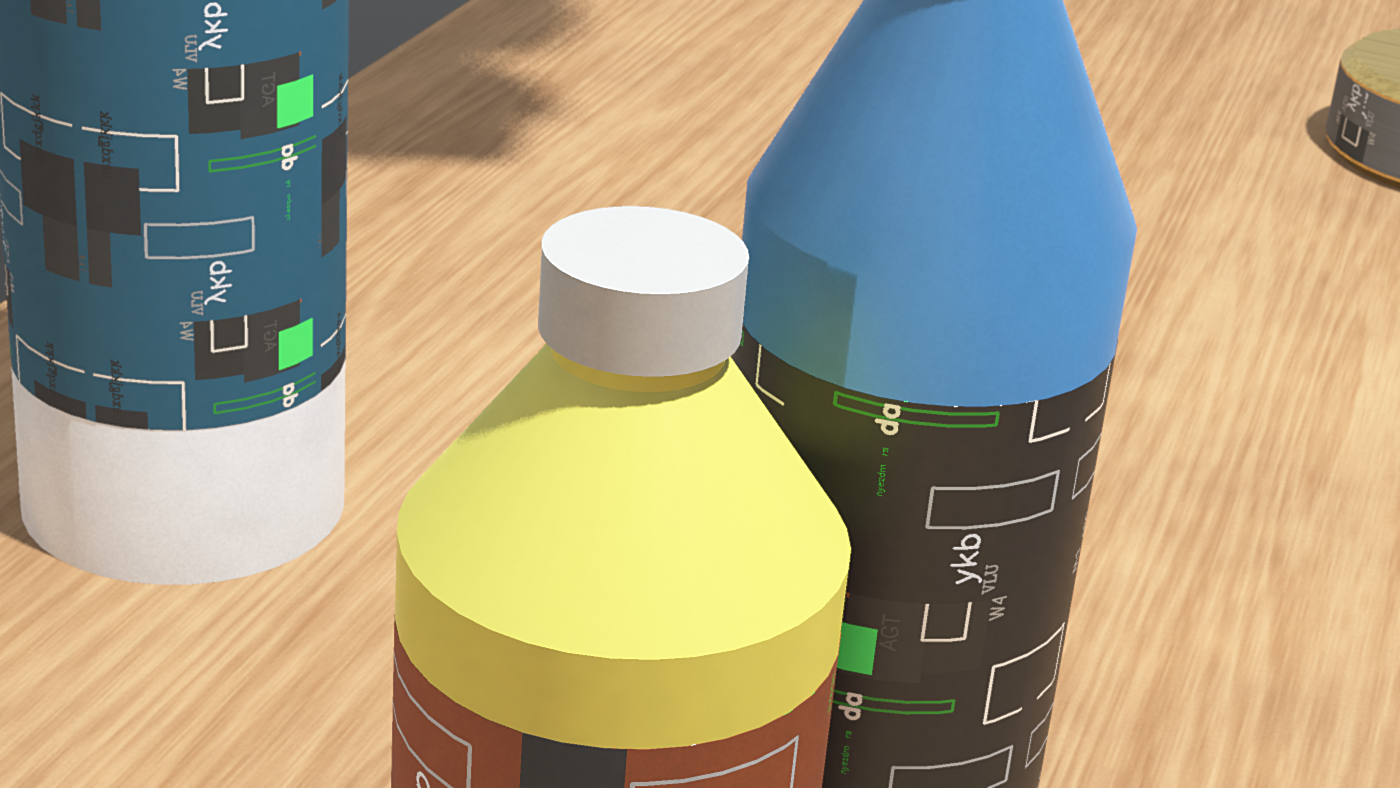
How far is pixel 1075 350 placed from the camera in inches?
15.17

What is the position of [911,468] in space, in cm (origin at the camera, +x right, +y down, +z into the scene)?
(3.4, 1.2, 38.7)

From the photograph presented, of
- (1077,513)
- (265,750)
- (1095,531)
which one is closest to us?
(1077,513)

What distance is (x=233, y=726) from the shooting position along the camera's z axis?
497 millimetres

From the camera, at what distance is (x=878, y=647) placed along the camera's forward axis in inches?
15.88

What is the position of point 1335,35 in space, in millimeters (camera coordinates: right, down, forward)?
(253, -142, 952)

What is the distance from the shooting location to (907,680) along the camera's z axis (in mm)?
406

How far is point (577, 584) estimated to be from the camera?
0.34 meters

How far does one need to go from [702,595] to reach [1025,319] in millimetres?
74

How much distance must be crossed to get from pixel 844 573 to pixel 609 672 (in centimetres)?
4.3

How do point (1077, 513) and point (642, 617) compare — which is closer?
point (642, 617)

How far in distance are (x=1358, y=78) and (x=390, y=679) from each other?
44.8 centimetres

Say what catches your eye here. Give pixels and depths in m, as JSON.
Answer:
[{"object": "bottle", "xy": [620, 546], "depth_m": 0.340}]

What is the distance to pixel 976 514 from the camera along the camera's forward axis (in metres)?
0.39

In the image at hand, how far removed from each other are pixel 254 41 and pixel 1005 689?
204 mm

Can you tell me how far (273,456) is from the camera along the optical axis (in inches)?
21.17

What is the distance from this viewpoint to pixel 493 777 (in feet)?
1.16

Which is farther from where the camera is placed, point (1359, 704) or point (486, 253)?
point (486, 253)
